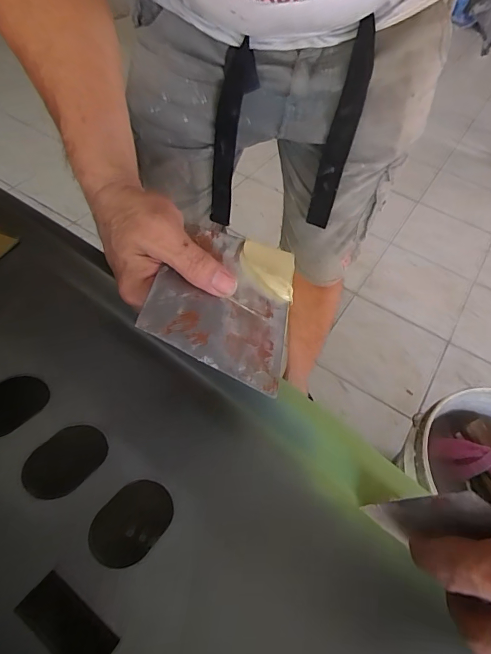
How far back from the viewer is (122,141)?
0.322 meters

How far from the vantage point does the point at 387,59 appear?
42.8cm

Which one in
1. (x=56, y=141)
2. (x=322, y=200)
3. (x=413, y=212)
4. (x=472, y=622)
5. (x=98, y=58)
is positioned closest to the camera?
(x=472, y=622)

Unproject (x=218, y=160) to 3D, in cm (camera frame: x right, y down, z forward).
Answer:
(-3.4, -21.3, 51.2)

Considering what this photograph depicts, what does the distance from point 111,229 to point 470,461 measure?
0.688 meters

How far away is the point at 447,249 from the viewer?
1.414 metres

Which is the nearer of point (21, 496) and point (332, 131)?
point (21, 496)

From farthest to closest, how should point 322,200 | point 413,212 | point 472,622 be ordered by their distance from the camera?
1. point 413,212
2. point 322,200
3. point 472,622

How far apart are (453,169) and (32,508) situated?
1.947 meters

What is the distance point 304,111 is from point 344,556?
0.469 metres

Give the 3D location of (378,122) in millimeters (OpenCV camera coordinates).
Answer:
(158, -243, 477)

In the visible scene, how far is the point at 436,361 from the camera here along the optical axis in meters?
1.119

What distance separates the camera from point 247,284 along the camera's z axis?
1.002 feet

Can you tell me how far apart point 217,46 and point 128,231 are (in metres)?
0.299

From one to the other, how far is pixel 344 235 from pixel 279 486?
1.390 feet

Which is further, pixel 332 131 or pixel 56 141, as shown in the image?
pixel 56 141

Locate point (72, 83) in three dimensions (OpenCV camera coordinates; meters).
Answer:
(-0.131, -0.184, 0.303)

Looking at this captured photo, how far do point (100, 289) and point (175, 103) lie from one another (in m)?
0.276

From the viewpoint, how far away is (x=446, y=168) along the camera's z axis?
173.2 cm

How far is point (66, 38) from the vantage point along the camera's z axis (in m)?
0.302

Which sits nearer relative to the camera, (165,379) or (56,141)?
(165,379)

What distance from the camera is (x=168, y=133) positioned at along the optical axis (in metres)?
0.507

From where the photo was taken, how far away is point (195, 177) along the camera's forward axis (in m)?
0.544
